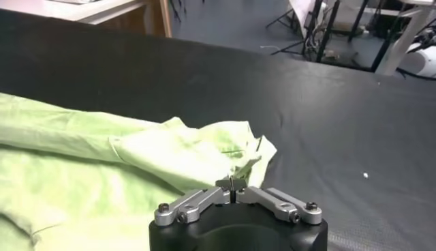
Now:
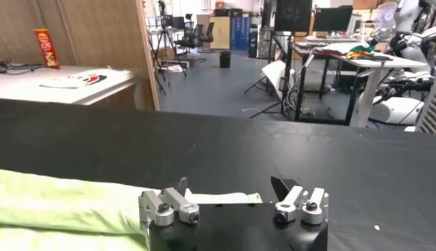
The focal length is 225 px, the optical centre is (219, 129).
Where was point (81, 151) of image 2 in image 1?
[83, 72]
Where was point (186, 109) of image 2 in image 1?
[201, 40]
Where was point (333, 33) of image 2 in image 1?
out of view
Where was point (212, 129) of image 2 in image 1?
[219, 61]
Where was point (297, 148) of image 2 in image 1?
[306, 90]
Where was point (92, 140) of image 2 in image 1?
[95, 63]
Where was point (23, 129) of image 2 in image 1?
[26, 44]
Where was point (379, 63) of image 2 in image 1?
[430, 0]
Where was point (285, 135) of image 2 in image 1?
[295, 75]
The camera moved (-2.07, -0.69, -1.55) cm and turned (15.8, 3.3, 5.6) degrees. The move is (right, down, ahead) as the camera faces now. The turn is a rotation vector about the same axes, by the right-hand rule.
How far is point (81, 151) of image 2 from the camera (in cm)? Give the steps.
Match in image 1: (83, 72)
Lens distortion: small
Without the rotation = (83, 72) rotated by (-15.8, -3.3, -5.6) degrees = (66, 148)
Shift in x = 66 − 81 = -15 px
Pixels from centre = 66 − 219 = -153 px
Depth = (focal length × move right − pixels from centre × move ahead) ÷ shift = (225 × (-2.07) − (-153) × (-1.55)) ÷ (-15) = (-465.75 − 237.15) ÷ (-15) = -702.9 ÷ (-15) = 46.9 cm
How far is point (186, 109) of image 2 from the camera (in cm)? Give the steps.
Match in image 1: (201, 40)
Lens distortion: small
Without the rotation = (201, 40) rotated by (-15.8, -3.3, -5.6) degrees = (184, 108)
Shift in x = 184 − 186 = -2 px, too small to triangulate
Estimated depth ≈ 287.0 cm
